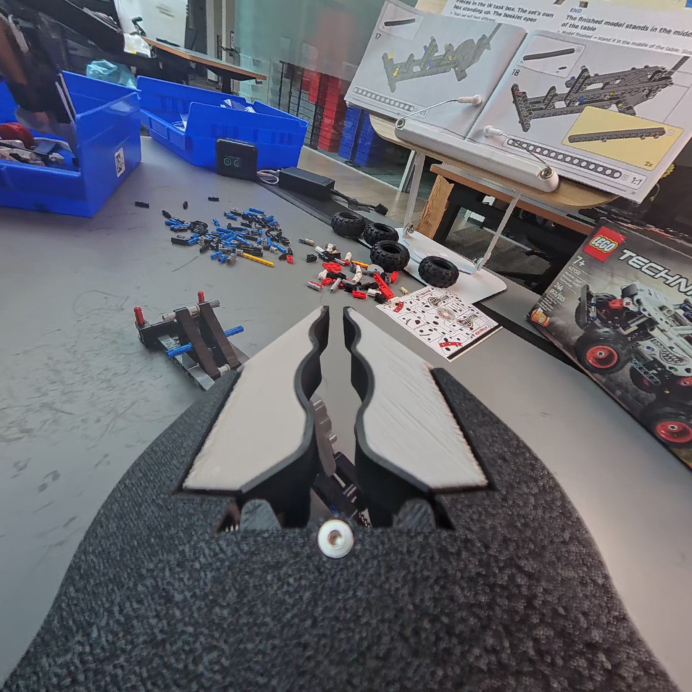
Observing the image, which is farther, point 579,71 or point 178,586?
point 579,71

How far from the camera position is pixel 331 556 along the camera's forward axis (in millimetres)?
52

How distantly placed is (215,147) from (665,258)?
65.7cm

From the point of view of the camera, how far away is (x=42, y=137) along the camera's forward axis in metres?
0.465

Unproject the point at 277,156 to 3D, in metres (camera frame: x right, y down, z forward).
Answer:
(-0.158, -0.437, 0.693)

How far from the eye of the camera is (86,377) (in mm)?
201

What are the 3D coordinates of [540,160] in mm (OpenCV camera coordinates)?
(209, -201, 332)

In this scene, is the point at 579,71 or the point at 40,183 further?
the point at 579,71

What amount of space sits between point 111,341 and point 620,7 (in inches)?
22.51

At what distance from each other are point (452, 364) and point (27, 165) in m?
0.467

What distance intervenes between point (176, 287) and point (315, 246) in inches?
8.37

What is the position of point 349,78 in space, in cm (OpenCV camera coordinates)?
(4.9, -357.6, 402.3)

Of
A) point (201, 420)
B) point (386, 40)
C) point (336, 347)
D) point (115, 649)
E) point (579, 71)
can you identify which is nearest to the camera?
point (115, 649)

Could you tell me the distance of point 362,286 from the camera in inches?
14.98

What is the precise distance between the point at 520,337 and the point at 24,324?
0.485 meters

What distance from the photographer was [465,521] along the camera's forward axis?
0.059 meters

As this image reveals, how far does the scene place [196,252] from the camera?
352 mm

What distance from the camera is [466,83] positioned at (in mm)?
373

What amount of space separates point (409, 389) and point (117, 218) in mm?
438

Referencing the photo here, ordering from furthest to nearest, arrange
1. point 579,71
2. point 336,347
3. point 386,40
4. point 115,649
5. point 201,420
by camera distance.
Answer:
point 386,40 → point 579,71 → point 336,347 → point 201,420 → point 115,649

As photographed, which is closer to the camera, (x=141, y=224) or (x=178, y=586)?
(x=178, y=586)

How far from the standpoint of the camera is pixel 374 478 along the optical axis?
7.3 centimetres

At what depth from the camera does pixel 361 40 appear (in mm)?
3748
